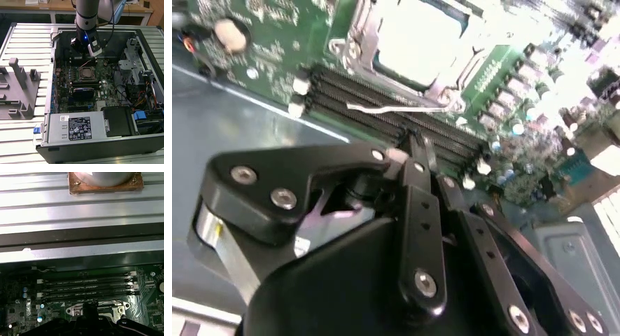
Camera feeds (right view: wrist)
The distance from the cpu at (416, 34) to the spot at (255, 251) is 15 cm.
From the spot at (522, 273) to the spot at (310, 205) it is 8 cm.
Between the cpu at (416, 34) and the spot at (361, 186), the more distant from the lens is the cpu at (416, 34).
The distance from the camera to the spot at (411, 202) is 9 cm.
Relative to the camera, the spot at (522, 273) sits at a depth of 10 cm.
The spot at (255, 251) lies at roughly 7 cm from the camera.
